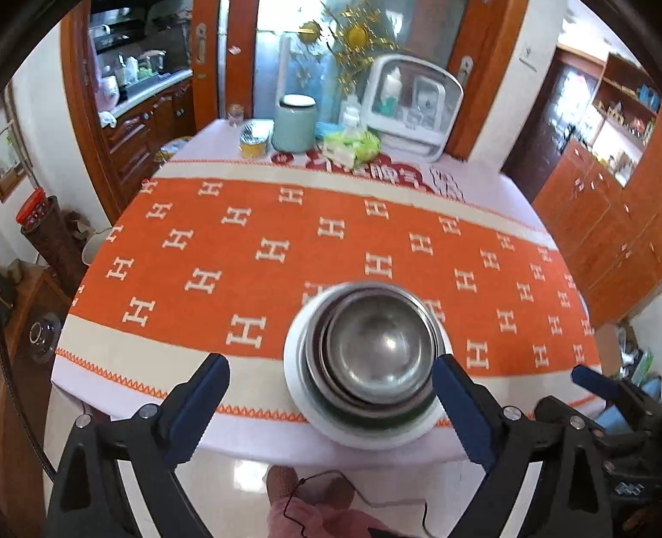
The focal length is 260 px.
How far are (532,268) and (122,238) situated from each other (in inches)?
35.28

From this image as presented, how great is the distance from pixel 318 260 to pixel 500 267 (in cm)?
39.2

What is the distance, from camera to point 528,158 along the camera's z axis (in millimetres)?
2400

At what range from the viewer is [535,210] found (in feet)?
6.19

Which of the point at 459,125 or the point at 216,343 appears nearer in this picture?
the point at 216,343

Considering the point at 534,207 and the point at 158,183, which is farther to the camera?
the point at 534,207

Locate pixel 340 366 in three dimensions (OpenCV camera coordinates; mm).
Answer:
(9, 89, 230)

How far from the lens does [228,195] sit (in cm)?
48.5

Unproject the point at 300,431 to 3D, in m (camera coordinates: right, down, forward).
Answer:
(-0.035, 0.183, 0.257)

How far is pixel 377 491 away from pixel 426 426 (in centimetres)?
83.4

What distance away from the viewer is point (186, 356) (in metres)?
0.28

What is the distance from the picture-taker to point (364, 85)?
26.33 inches

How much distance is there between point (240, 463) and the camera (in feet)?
2.42

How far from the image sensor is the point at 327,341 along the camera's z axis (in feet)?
0.77

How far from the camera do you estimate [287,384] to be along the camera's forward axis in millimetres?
273

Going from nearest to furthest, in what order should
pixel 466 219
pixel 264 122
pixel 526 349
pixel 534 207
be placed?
1. pixel 526 349
2. pixel 466 219
3. pixel 264 122
4. pixel 534 207

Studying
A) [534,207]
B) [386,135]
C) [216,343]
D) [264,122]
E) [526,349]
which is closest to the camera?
[216,343]

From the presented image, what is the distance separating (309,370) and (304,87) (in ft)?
2.75

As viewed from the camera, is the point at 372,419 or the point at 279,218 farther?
the point at 279,218

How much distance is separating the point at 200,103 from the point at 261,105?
0.776 ft

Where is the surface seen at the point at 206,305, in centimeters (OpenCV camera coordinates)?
(-17.2, 4.9, 33.5)

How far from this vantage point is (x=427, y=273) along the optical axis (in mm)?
436

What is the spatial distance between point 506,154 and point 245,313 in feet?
3.40
